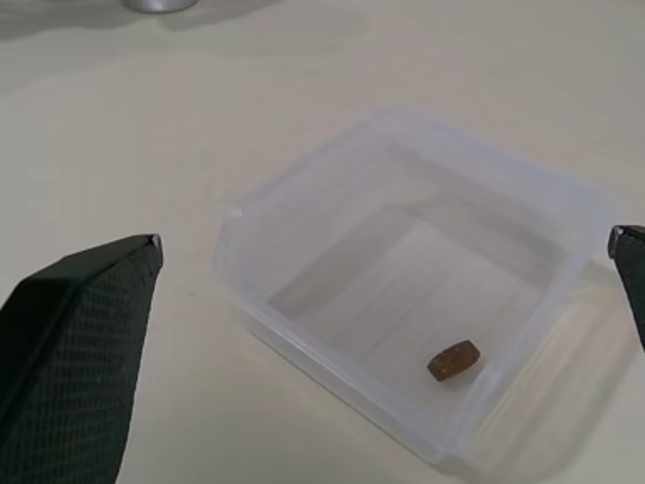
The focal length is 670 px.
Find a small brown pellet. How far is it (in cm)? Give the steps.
Location: (452, 360)
Opposite edges: (431, 372), (477, 349)
Apparent span = √((477 - 431)² + (372 - 349)²) = 51 px
True span ≈ 1.9 cm
Depth = focal length · true span / apparent span = 670 · 1.9 / 51 = 25.0 cm
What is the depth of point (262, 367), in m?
0.240
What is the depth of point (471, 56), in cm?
43.4
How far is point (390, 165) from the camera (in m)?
0.332
